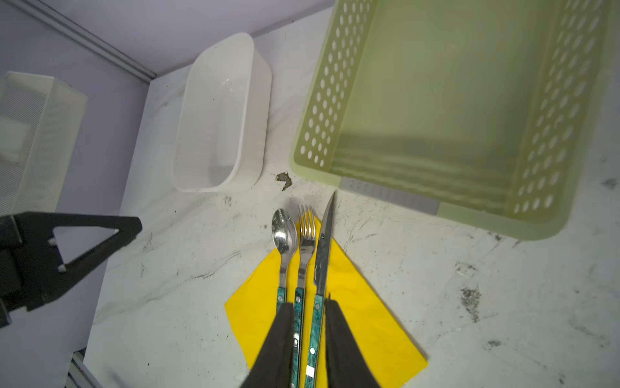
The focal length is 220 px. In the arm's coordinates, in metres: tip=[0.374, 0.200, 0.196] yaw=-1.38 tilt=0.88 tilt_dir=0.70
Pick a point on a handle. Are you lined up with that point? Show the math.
Handle: pixel (317, 311)
Going straight down, the gripper lands at: (383, 275)
Error right in the image ≈ -0.079 m
Error up in the image ≈ -0.042 m
Image right, in the arm's axes = (cos(yaw), sin(yaw)) = (cos(-1.38), sin(-1.38)) = (0.190, -0.982)
Image up, in the arm's axes = (-sin(yaw), cos(yaw)) = (0.982, 0.190)
Move = error right · image right + error up · image up = -0.079 · (0.190, -0.982) + (-0.042) · (0.982, 0.190) = (-0.056, 0.070) m
Target = tip + move = (0.374, 0.200) + (-0.056, 0.070) = (0.318, 0.270) m
Distance to move = √((-0.056)² + 0.070²) = 0.090 m
Lined up (within 0.02 m)? 0.090 ≥ 0.02, so no
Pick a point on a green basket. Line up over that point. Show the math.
Green basket: pixel (450, 112)
Going straight down, the gripper lands at: (383, 275)
Error right in the image ≈ 0.088 m
Error up in the image ≈ 0.161 m
Image right, in the arm's axes = (cos(yaw), sin(yaw)) = (cos(-1.38), sin(-1.38)) = (0.190, -0.982)
Image up, in the arm's axes = (-sin(yaw), cos(yaw)) = (0.982, 0.190)
Move = error right · image right + error up · image up = 0.088 · (0.190, -0.982) + 0.161 · (0.982, 0.190) = (0.175, -0.056) m
Target = tip + move = (0.374, 0.200) + (0.175, -0.056) = (0.549, 0.144) m
Distance to move = √(0.175² + (-0.056)²) = 0.184 m
Lined up before moving (within 0.02 m)? 0.184 ≥ 0.02, so no
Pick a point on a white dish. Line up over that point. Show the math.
White dish: pixel (224, 111)
Going straight down, the gripper lands at: (383, 275)
Error right in the image ≈ -0.274 m
Error up in the image ≈ 0.278 m
Image right, in the arm's axes = (cos(yaw), sin(yaw)) = (cos(-1.38), sin(-1.38)) = (0.190, -0.982)
Image up, in the arm's axes = (-sin(yaw), cos(yaw)) = (0.982, 0.190)
Move = error right · image right + error up · image up = -0.274 · (0.190, -0.982) + 0.278 · (0.982, 0.190) = (0.221, 0.322) m
Target = tip + move = (0.374, 0.200) + (0.221, 0.322) = (0.595, 0.522) m
Distance to move = √(0.221² + 0.322²) = 0.391 m
Lined up before moving (within 0.02 m)? 0.391 ≥ 0.02, so no
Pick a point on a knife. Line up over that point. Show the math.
Knife: pixel (321, 260)
Going straight down, the gripper lands at: (383, 275)
Error right in the image ≈ -0.074 m
Error up in the image ≈ 0.013 m
Image right, in the arm's axes = (cos(yaw), sin(yaw)) = (cos(-1.38), sin(-1.38)) = (0.190, -0.982)
Image up, in the arm's axes = (-sin(yaw), cos(yaw)) = (0.982, 0.190)
Move = error right · image right + error up · image up = -0.074 · (0.190, -0.982) + 0.013 · (0.982, 0.190) = (-0.001, 0.075) m
Target = tip + move = (0.374, 0.200) + (-0.001, 0.075) = (0.373, 0.275) m
Distance to move = √((-0.001)² + 0.075²) = 0.075 m
Lined up before moving (within 0.02 m)? 0.075 ≥ 0.02, so no
